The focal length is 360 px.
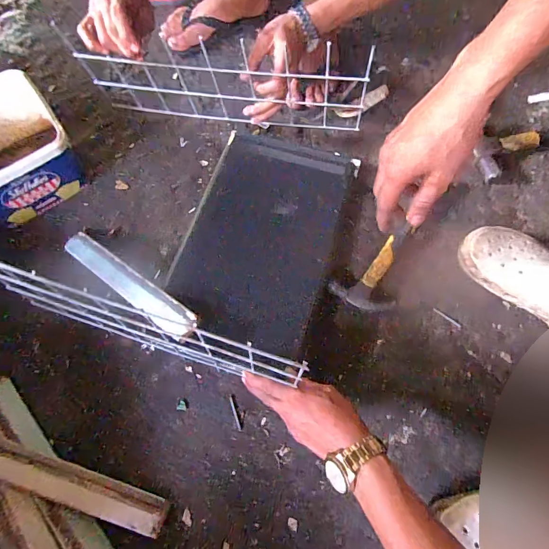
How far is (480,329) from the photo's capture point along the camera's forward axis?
538mm

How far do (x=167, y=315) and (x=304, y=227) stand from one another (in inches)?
10.30

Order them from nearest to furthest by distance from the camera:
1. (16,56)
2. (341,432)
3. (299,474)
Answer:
1. (341,432)
2. (299,474)
3. (16,56)

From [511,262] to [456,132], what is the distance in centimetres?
30.4

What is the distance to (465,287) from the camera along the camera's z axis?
0.569 meters

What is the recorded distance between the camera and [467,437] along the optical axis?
0.468 metres

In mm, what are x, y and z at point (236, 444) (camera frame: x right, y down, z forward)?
(-52, 232, 492)

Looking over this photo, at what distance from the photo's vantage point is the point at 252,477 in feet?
1.518

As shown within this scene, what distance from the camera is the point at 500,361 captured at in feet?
1.671

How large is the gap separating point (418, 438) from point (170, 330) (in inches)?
14.11

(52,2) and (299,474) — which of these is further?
(52,2)

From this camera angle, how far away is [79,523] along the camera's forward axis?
41.4cm

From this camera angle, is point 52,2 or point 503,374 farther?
point 52,2

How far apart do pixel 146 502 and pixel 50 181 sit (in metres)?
0.500

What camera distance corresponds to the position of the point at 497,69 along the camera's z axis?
0.962 ft

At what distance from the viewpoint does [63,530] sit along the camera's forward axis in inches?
15.82

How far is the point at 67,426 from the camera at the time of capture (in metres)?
0.506

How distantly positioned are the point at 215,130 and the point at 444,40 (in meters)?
0.527

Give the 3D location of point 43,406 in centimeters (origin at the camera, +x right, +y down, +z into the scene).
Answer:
(-33.0, 18.8, 51.5)

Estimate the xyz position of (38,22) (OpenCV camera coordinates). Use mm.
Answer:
(-493, -526, 754)

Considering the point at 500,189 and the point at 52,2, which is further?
the point at 52,2

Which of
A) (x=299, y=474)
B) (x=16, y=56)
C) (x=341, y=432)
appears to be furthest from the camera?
(x=16, y=56)

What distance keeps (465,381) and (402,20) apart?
2.325 ft
